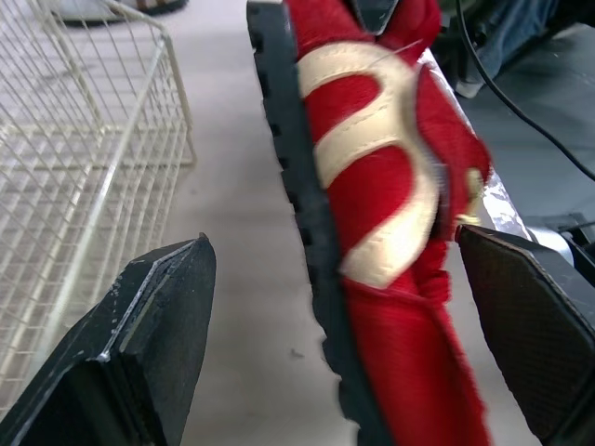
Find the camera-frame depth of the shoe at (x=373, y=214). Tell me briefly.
The shoe at (x=373, y=214) sits 8.8 centimeters from the camera.
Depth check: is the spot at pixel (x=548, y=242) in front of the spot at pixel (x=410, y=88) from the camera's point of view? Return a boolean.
false
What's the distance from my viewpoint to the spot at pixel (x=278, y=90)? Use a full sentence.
Seen from the camera, the spot at pixel (x=278, y=90) lies at a depth of 10.4 centimeters.
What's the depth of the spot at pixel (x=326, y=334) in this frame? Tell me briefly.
The depth of the spot at pixel (x=326, y=334) is 9.0 centimeters.
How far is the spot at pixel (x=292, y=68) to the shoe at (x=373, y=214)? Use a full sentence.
As the crow flies, the spot at pixel (x=292, y=68) to the shoe at (x=373, y=214) is 4.9 centimeters.
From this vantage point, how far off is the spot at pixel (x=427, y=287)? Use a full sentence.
The camera is separated from the spot at pixel (x=427, y=287) by 9.3 centimeters.
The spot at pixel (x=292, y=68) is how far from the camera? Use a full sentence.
The spot at pixel (x=292, y=68) is at a depth of 10.4 centimeters.
